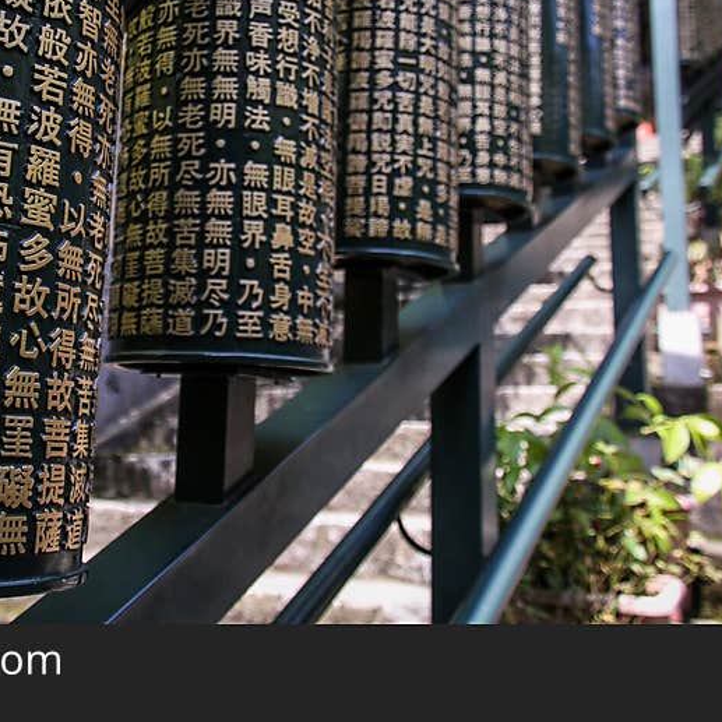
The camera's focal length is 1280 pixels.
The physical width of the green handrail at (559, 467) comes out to 0.04 m.
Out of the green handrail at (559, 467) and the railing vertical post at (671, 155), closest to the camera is the green handrail.
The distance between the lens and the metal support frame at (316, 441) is 1.50 m.
